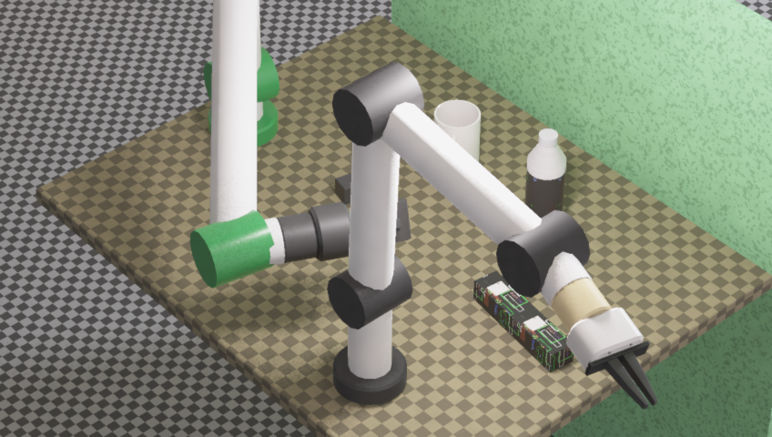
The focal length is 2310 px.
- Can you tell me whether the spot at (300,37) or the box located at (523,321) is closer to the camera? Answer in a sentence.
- Of the spot at (300,37) and the box located at (523,321), the lower depth value goes to the box located at (523,321).
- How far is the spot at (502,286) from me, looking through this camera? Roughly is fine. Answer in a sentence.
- From the lens, the spot at (502,286) is about 356cm away.
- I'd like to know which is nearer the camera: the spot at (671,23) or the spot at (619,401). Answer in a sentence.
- Of the two, the spot at (671,23) and the spot at (619,401), the one nearest the camera is the spot at (671,23).
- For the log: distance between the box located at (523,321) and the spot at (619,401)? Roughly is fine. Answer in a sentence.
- Measured point to point, the box located at (523,321) and the spot at (619,401) are 75cm apart.
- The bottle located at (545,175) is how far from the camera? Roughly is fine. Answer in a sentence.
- The distance from the camera to the bottle located at (545,175) comes out to 366cm.
